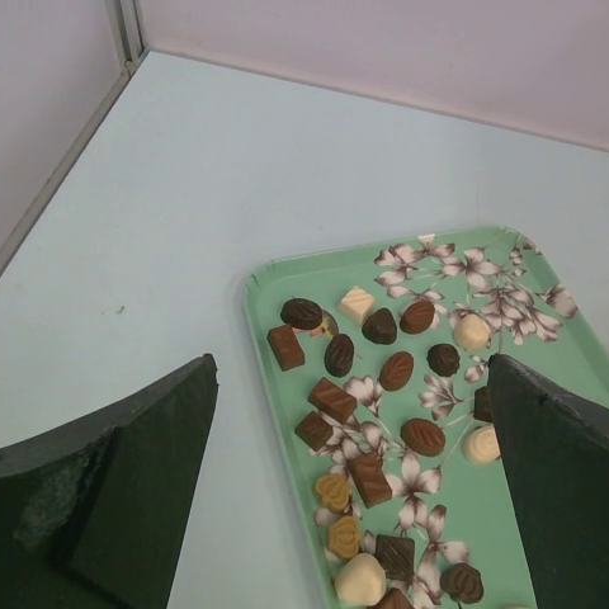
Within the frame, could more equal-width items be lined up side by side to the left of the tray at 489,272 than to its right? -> yes
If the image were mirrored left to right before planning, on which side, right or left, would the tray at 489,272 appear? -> left
